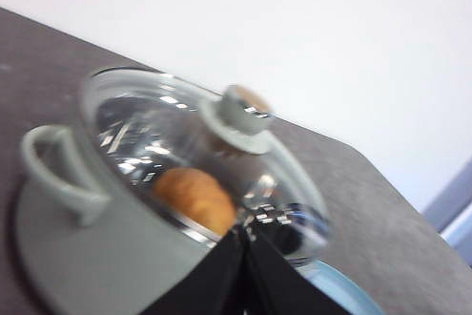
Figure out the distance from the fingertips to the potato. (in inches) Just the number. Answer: 9
